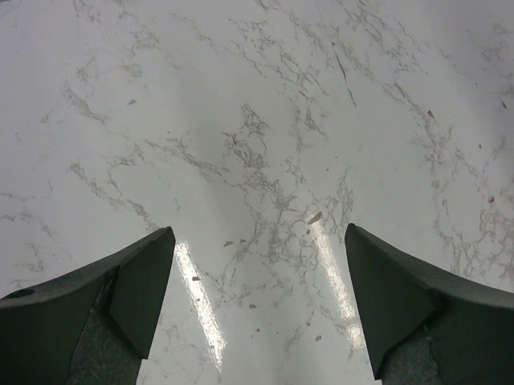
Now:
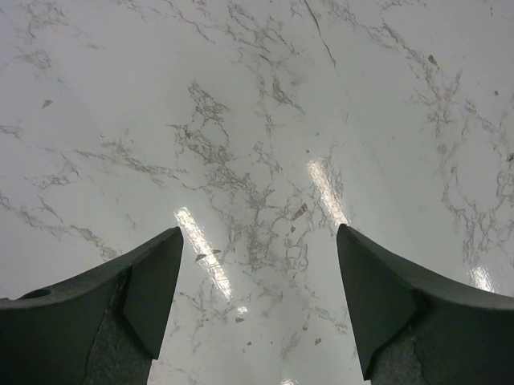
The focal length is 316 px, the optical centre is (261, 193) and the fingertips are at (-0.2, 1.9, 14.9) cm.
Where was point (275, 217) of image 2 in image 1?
[294, 219]
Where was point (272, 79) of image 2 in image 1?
[306, 110]
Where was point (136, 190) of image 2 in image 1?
[186, 179]
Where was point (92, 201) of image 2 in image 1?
[149, 183]
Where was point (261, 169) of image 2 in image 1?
[288, 178]
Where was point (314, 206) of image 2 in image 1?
[328, 215]
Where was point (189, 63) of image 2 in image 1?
[244, 89]
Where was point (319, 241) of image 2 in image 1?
[329, 245]
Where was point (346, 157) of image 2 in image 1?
[358, 179]
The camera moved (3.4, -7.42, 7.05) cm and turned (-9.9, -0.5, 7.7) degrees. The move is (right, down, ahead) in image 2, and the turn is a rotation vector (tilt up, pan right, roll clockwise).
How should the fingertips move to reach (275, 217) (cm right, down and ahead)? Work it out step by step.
In image 1: (294, 219)
Lens distortion: small
Corrected for the turn = (294, 219) rotated by (9.9, 0.5, -7.7) degrees = (296, 160)
Shift in y = 160 − 217 = -57 px
Pixels from centre = 160 − 193 = -33 px
Depth = (focal length × move down − pixels from centre × move ahead) ÷ shift = (316 × (-7.42) − (-33) × 7.05) ÷ (-57) = (-2344.72 − (-232.65)) ÷ (-57) = -2112.07 ÷ (-57) = 37.1 cm
Right of the camera = (x − centre x) × depth ÷ focal length = (275 − 261) × 37.1 ÷ 316 = 1.6 cm
Down from the camera = (y − centre y) × depth ÷ focal length = (217 − 193) × 37.1 ÷ 316 = 2.8 cm
Offset = (right, down, depth) − fingertips = (1.6, 2.8, 37.1) − (-0.2, 1.9, 14.9) = (1.8, 0.9, 22.2) cm
Between the fingers? no
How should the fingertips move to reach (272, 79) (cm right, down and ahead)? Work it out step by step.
In image 1: (306, 110)
Lens distortion: small
Corrected for the turn = (306, 110) rotated by (9.9, 0.5, -7.7) degrees = (296, 42)
Shift in y = 42 − 79 = -37 px
Pixels from centre = 42 − 193 = -151 px
Depth = (focal length × move down − pixels from centre × move ahead) ÷ shift = (316 × (-7.42) − (-151) × 7.05) ÷ (-37) = (-2344.72 − (-1064.55)) ÷ (-37) = -1280.17 ÷ (-37) = 34.6 cm
Right of the camera = (x − centre x) × depth ÷ focal length = (272 − 261) × 34.6 ÷ 316 = 1.2 cm
Down from the camera = (y − centre y) × depth ÷ focal length = (79 − 193) × 34.6 ÷ 316 = -12.5 cm
Offset = (right, down, depth) − fingertips = (1.2, -12.5, 34.6) − (-0.2, 1.9, 14.9) = (1.4, -14.4, 19.7) cm
Between the fingers? no
